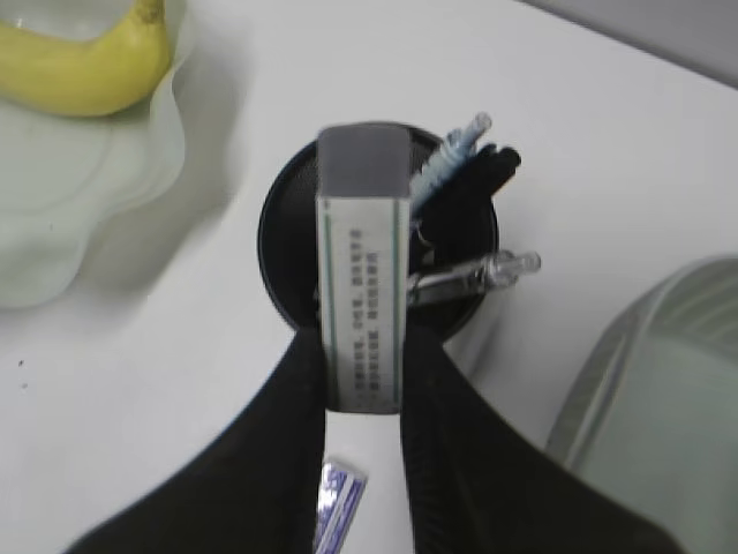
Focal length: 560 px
Which has more distance from the camera: the spot at pixel (233, 121) or the spot at pixel (421, 376)?
Answer: spot at pixel (233, 121)
How far away does the spot at pixel (694, 398) sit from the point where this was shot (meters)? Number only.
Answer: 0.258
closer one? the spot at pixel (334, 193) / the spot at pixel (709, 182)
Answer: spot at pixel (334, 193)
